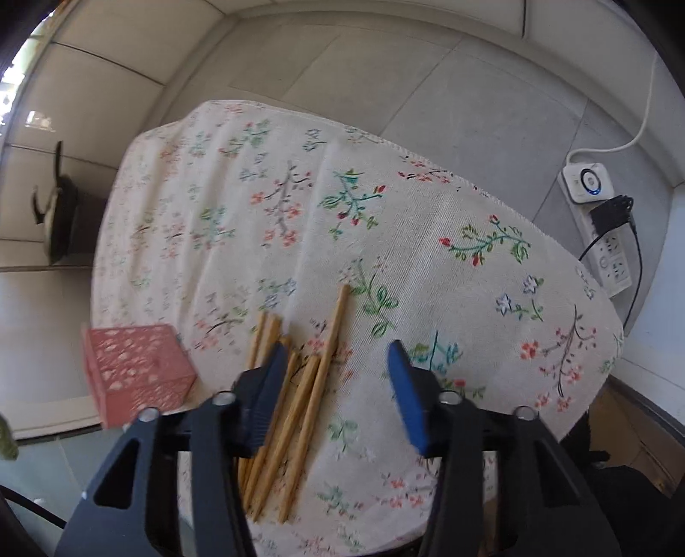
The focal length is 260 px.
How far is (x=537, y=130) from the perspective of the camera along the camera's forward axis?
0.30 metres

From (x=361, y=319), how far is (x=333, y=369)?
0.125ft

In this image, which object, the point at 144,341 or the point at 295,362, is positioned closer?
the point at 295,362

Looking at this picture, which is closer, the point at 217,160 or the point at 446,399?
the point at 446,399

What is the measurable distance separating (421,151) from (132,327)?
0.47m

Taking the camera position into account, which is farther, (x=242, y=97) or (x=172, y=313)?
(x=242, y=97)

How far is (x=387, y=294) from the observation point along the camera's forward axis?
14.5cm

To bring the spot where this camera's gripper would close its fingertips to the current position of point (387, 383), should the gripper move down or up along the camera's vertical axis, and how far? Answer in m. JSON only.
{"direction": "down", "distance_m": 0.021}

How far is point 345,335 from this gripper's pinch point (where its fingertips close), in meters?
0.03

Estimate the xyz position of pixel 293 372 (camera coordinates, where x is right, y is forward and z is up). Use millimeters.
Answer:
(-30, 172, -61)

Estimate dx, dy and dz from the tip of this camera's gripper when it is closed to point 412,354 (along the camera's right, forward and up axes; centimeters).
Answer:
(4.0, 0.9, -0.3)

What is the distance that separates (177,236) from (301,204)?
154 mm

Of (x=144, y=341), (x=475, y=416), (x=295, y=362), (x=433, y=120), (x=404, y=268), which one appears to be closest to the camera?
(x=475, y=416)

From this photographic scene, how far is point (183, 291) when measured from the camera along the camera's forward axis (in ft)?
0.73

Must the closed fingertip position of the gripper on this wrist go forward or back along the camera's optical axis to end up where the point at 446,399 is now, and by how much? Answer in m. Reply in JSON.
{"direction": "back", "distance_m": 0.055}

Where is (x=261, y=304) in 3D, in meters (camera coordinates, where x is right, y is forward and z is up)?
(-0.054, 0.181, -0.015)

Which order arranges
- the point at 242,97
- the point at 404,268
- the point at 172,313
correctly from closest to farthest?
the point at 404,268 → the point at 172,313 → the point at 242,97

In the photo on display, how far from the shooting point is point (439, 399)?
0.08 meters

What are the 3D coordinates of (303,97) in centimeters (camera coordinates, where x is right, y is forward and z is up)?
(-7.9, 49.1, 42.3)

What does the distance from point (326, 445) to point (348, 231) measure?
0.475 feet

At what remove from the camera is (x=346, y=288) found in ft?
0.50

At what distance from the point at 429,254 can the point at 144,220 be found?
1.071ft

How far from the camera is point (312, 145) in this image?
0.17m

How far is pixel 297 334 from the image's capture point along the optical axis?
0.17m

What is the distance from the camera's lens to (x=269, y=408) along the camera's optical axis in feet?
0.28

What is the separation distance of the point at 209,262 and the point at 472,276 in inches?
7.80

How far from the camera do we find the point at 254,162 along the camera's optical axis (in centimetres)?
18.7
